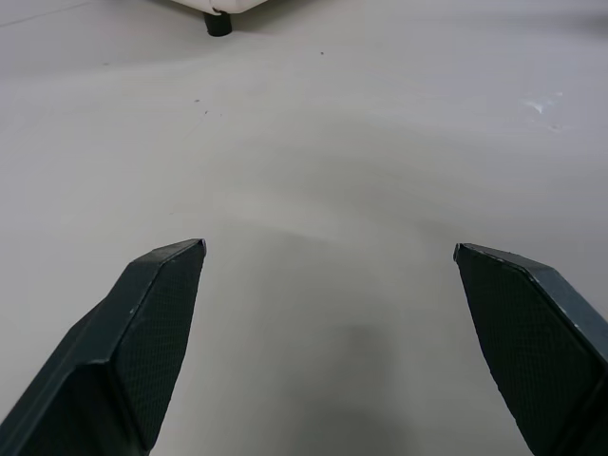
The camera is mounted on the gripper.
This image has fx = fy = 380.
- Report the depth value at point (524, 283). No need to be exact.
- 3 in
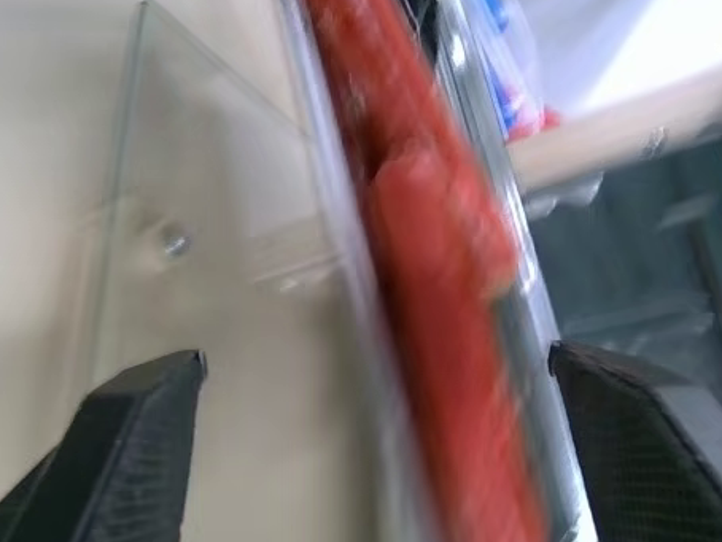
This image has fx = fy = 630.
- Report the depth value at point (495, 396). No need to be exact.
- 4 in
